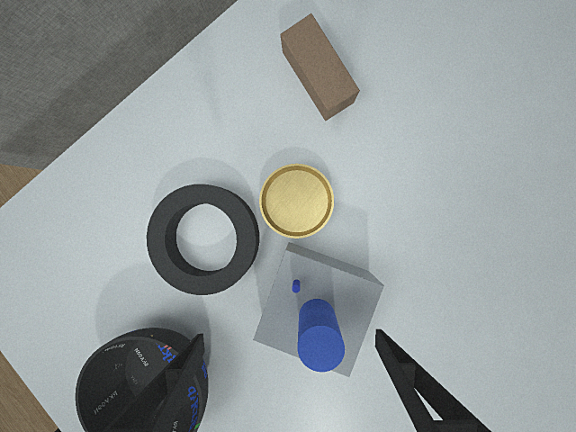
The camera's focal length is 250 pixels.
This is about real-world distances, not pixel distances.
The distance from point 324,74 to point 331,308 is 22 cm.
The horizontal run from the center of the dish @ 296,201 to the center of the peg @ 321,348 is 11 cm.
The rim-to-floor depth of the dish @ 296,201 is 1 cm.
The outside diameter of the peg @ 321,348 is 3 cm.
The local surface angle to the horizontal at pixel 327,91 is 0 deg.
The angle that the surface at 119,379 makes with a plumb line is 33 deg.
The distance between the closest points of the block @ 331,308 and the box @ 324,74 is 14 cm.
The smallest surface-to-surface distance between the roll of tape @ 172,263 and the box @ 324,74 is 12 cm.
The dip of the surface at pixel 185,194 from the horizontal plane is 0 deg.
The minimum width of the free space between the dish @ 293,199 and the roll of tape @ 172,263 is 1 cm.
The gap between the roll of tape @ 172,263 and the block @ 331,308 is 3 cm.
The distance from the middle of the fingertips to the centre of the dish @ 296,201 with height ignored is 9 cm.
